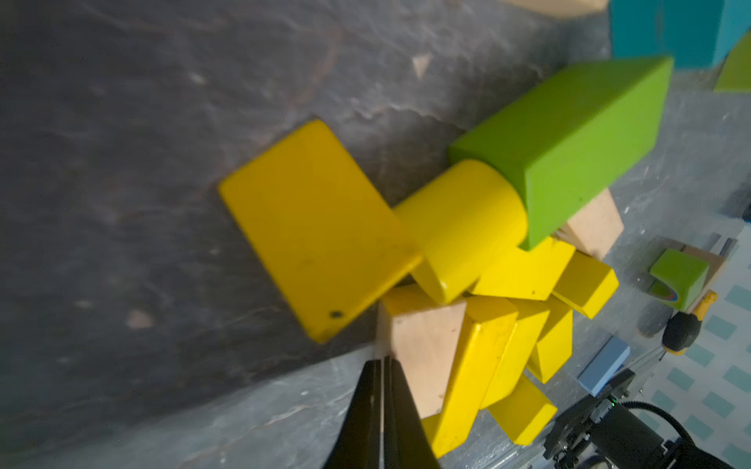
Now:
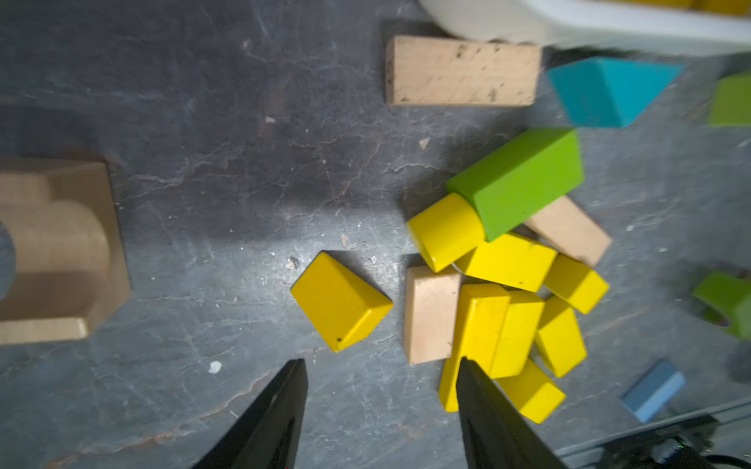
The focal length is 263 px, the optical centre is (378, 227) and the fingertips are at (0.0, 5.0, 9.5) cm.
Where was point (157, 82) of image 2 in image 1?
out of view
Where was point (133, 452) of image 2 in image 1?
out of view
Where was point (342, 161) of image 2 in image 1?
[248, 83]
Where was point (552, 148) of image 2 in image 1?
[636, 91]
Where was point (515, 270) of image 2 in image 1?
[530, 278]
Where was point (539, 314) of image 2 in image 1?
[542, 324]
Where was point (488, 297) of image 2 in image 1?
[495, 318]
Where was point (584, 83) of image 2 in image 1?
out of view
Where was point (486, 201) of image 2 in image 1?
[543, 182]
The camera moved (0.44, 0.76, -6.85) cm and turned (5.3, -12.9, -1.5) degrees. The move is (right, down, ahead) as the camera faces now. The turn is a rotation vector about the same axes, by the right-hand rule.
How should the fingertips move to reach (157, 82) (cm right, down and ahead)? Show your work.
In image 1: out of view, so can't triangulate
Estimated depth ≈ 10.3 cm
Right of the camera ≈ -8.7 cm
Down from the camera ≈ -5.4 cm
From the fingertips = (right, down, depth) - fingertips = (-8.7, -5.4, 10.3) - (0.0, 5.0, 9.5) = (-8.7, -10.4, 0.8) cm
Between the fingers? no
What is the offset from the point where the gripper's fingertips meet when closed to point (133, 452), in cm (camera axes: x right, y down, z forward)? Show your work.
In image 1: out of view, so can't triangulate
Estimated depth ≈ 14.9 cm
Right of the camera ≈ -14.0 cm
Down from the camera ≈ 12.0 cm
From the fingertips = (right, down, depth) - fingertips = (-14.0, 12.0, 14.9) - (0.0, 5.0, 9.5) = (-14.0, 7.0, 5.4) cm
Between the fingers? no
